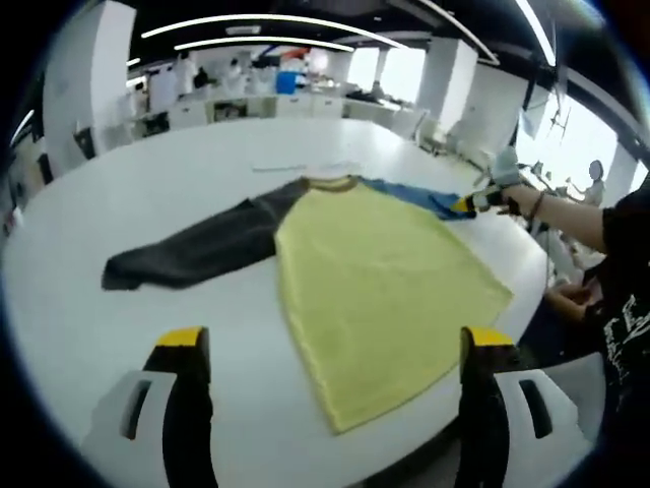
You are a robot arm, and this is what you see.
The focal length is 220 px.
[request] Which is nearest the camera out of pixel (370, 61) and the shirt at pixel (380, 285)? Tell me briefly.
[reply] The nearer one is the shirt at pixel (380, 285).
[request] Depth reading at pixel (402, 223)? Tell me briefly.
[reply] Estimated at 39.3 centimeters.
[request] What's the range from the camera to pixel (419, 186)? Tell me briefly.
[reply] Its depth is about 54.6 centimeters.
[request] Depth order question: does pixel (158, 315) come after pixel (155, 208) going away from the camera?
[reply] no
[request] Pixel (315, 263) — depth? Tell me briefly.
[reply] The depth is 29.0 centimeters.
